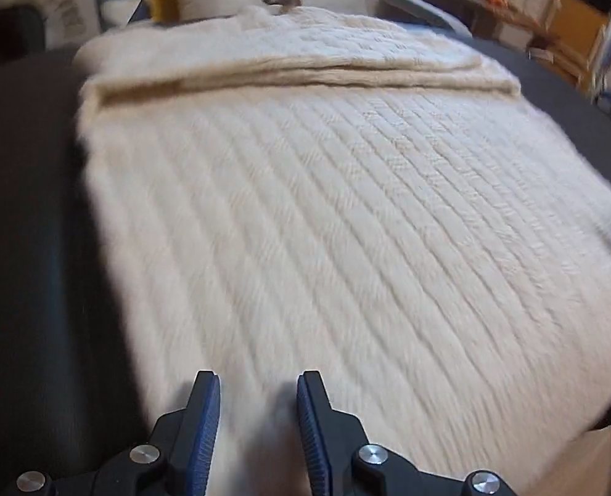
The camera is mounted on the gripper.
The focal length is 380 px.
The surface at (566, 274) is at a depth of 17.8 cm.
Between the surface at (454, 495) and the surface at (265, 134), the more distant from the lens is the surface at (265, 134).
Seen from the camera, the surface at (152, 47) lies at a depth of 25.7 cm.
The depth at the surface at (194, 187) is 17.5 cm.
Along the camera's viewing axis, the surface at (521, 169) is 24.3 cm out.
In camera coordinates, the surface at (460, 310) has a depth of 15.0 cm.
